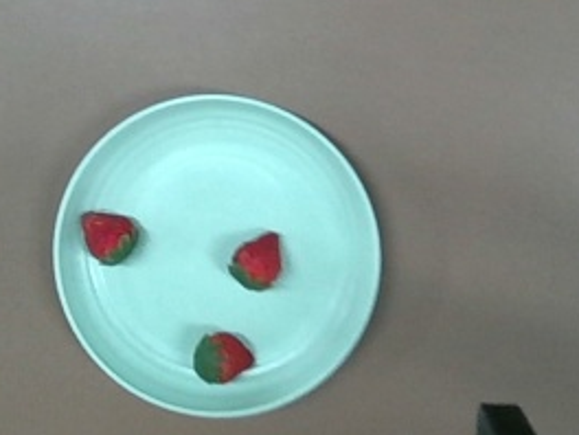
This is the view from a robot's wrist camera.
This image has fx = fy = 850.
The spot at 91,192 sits 527 mm from the camera.
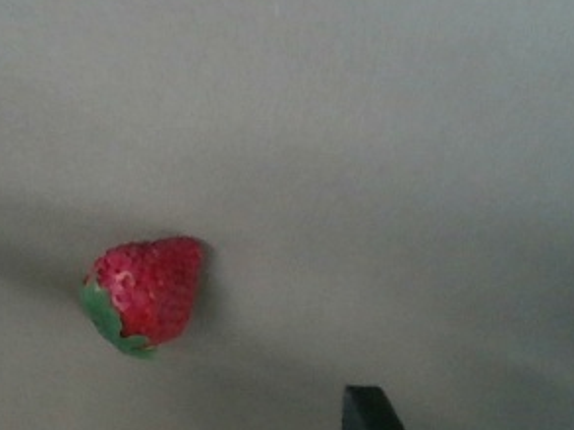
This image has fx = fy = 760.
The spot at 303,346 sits 243 mm from the camera.
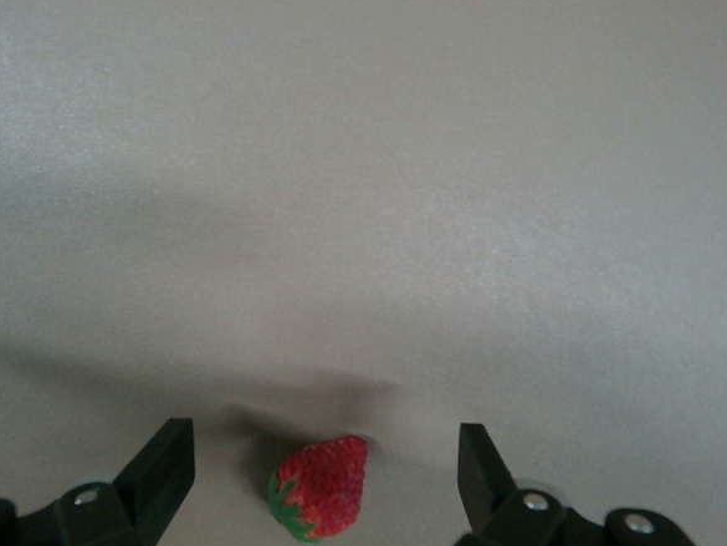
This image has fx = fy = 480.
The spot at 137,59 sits 160 mm from the camera.
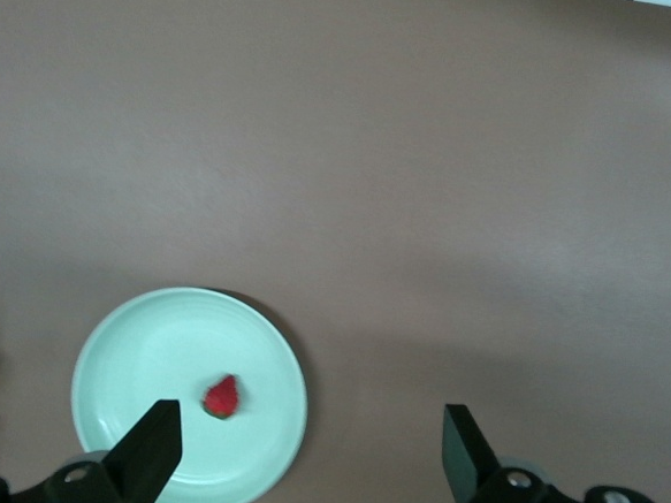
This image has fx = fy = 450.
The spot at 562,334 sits 393 mm from the camera.
